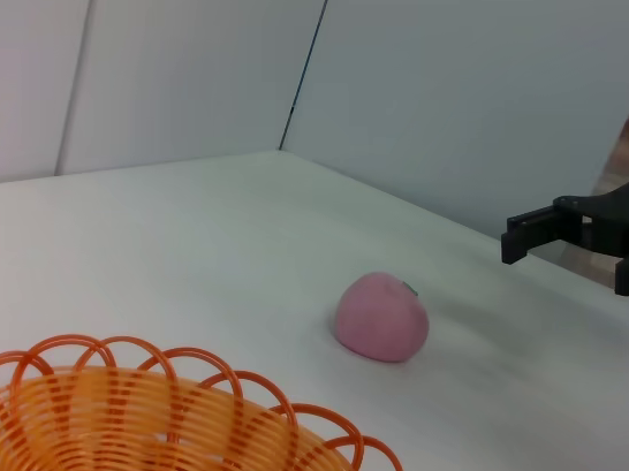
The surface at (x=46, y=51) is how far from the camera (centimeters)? 53
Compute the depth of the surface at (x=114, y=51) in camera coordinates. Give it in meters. 0.60
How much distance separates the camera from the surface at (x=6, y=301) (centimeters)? 39
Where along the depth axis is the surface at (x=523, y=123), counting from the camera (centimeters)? 84
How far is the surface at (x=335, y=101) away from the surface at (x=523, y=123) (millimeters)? 239
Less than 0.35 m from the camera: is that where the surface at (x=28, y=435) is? Yes
